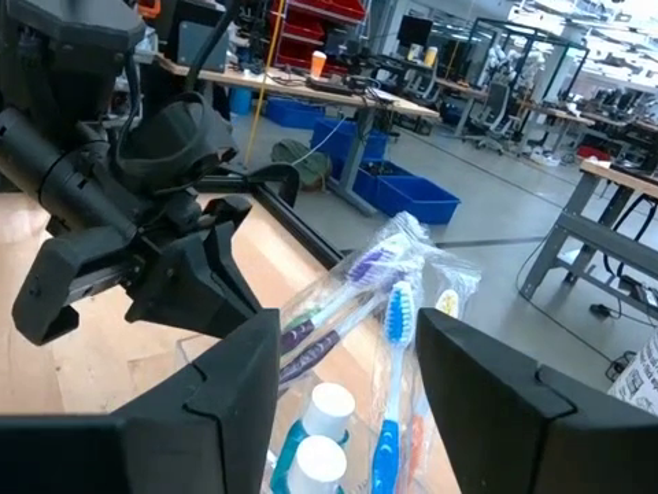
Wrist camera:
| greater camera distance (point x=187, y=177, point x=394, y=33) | Point x=394, y=33 |
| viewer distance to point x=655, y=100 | 4.72 m |
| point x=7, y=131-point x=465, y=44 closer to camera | Point x=7, y=131 |
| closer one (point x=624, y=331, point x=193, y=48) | Point x=193, y=48 |
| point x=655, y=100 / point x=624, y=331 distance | 3.41 m |
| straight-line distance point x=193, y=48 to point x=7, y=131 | 1.98 m |
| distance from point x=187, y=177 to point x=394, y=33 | 5.44 m |
